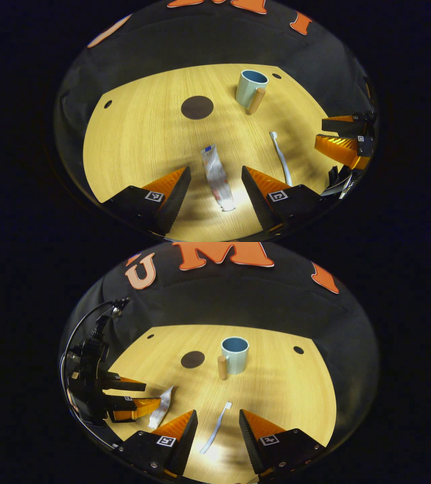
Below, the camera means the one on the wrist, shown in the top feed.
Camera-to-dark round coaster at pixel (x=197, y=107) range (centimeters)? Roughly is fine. The camera is 28 cm from the dark round coaster at pixel (x=197, y=107).
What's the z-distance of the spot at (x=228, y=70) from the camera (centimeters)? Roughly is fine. I'd say 40 cm.
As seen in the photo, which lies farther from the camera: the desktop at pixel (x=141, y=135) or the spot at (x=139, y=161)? That's the desktop at pixel (x=141, y=135).
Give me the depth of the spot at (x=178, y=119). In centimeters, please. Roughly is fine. Maybe 26 cm.
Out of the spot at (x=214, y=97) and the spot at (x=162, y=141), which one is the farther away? Probably the spot at (x=214, y=97).
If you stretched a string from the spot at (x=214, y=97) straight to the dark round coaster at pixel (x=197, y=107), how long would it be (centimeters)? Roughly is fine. roughly 6 cm
